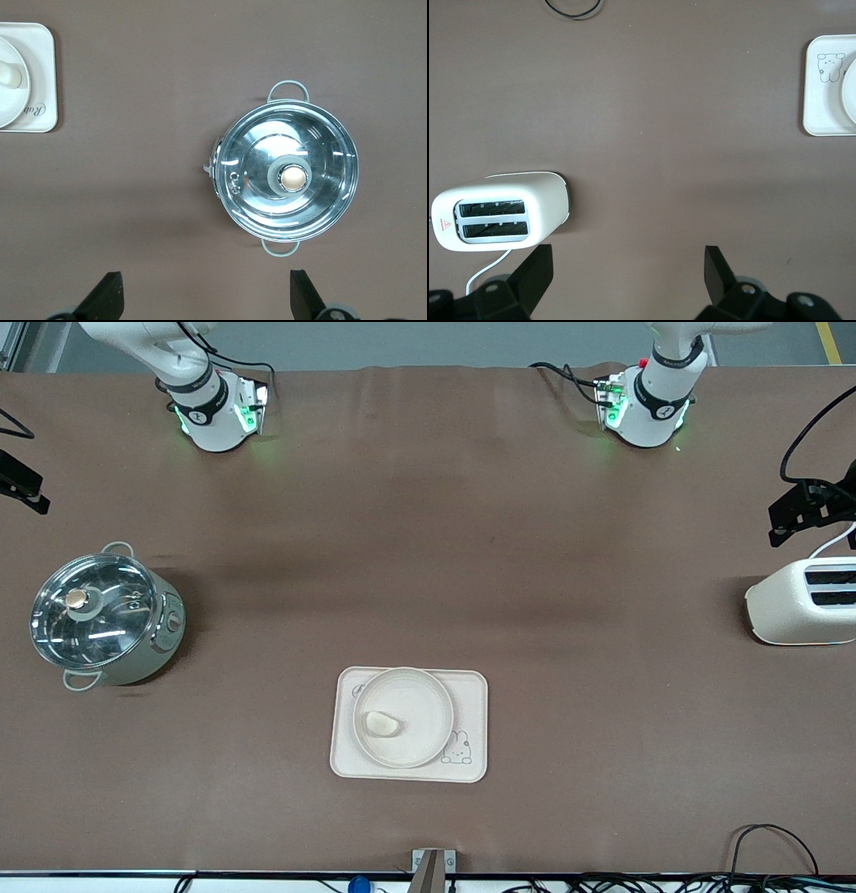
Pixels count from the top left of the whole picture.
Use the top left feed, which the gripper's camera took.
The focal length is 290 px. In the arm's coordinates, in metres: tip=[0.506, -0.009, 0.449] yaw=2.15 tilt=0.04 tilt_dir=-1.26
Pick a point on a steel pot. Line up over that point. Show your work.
Steel pot: at (286, 178)
Where the gripper would land: (224, 186)
Error right in the picture ≈ 0.094 m
Error up in the picture ≈ 0.022 m
Picture right, in the arm's axes = (cos(yaw), sin(yaw)) = (cos(2.15), sin(2.15)) = (-0.547, 0.837)
Picture up, in the arm's axes = (-sin(yaw), cos(yaw)) = (-0.837, -0.547)
Move = error right × picture right + error up × picture up = 0.094 × (-0.547, 0.837) + 0.022 × (-0.837, -0.547) = (-0.070, 0.067) m
New position = tip + move = (0.506, -0.009) + (-0.070, 0.067) = (0.436, 0.058) m
Length of the move = √((-0.070)² + 0.067²) = 0.097 m
Lined up to begin with (within 0.02 m)? 0.097 ≥ 0.02, so no
